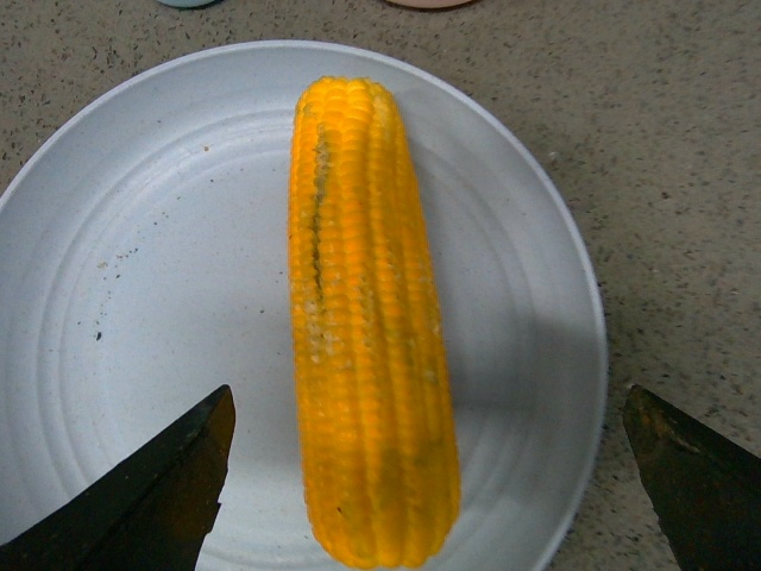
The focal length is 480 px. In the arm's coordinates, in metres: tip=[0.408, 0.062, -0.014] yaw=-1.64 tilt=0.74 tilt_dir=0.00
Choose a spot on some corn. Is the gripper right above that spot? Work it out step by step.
Corn: pixel (376, 422)
Where the gripper would land: (415, 396)
Offset right in the image: about -0.011 m
Offset up in the image: about -0.007 m
Image right, in the arm's axes = (cos(yaw), sin(yaw)) = (cos(-1.64), sin(-1.64)) = (-0.069, -0.998)
Image up, in the arm's axes = (-sin(yaw), cos(yaw)) = (0.998, -0.069)
Move = offset right * image right + offset up * image up = -0.011 * (-0.069, -0.998) + (-0.007) * (0.998, -0.069) = (-0.006, 0.011) m
New position = tip + move = (0.408, 0.062) + (-0.006, 0.011) = (0.402, 0.073) m
Distance to move = sqrt((-0.006)^2 + 0.011^2) = 0.013 m
Lined up (within 0.02 m)? 0.013 < 0.02, so yes
